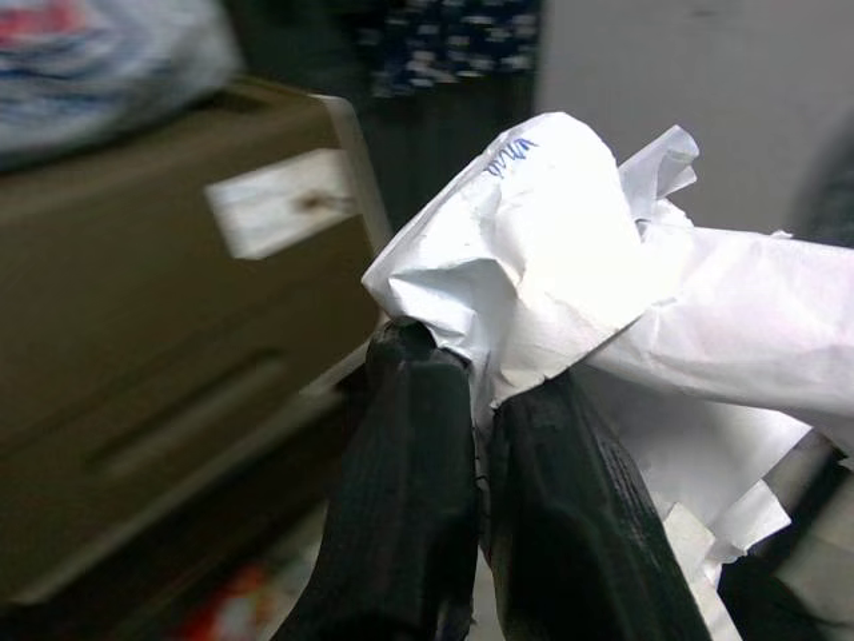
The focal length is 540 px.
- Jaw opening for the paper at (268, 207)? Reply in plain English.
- Something like 0.052 metres.
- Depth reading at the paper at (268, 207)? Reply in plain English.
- 0.358 metres, roughly.
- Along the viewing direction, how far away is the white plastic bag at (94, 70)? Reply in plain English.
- Roughly 0.342 metres from the viewpoint.
